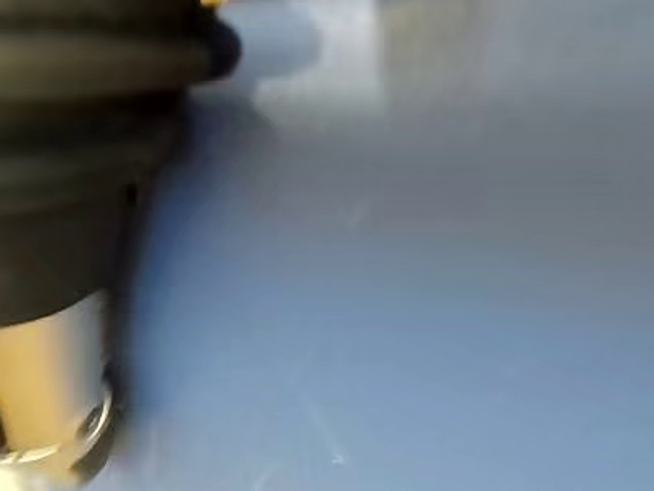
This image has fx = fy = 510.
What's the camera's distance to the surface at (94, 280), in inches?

About 3.0 in.

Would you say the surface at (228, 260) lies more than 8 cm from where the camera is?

yes

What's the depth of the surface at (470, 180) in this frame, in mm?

I'd estimate 108 mm.

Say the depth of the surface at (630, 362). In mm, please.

The depth is 114 mm.

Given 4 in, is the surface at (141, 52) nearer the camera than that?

yes

